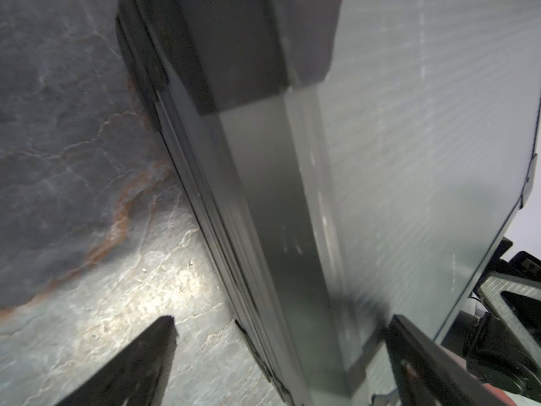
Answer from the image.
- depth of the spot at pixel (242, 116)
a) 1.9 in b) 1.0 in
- a) 1.9 in
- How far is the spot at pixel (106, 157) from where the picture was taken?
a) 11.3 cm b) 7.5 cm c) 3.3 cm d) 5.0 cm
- a) 11.3 cm
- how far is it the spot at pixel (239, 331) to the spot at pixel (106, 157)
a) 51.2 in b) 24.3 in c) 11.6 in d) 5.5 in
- d) 5.5 in
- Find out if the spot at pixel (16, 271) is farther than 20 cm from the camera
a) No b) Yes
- a) No
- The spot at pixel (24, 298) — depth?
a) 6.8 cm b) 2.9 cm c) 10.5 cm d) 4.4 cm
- c) 10.5 cm
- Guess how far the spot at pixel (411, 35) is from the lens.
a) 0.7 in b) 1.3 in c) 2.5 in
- c) 2.5 in
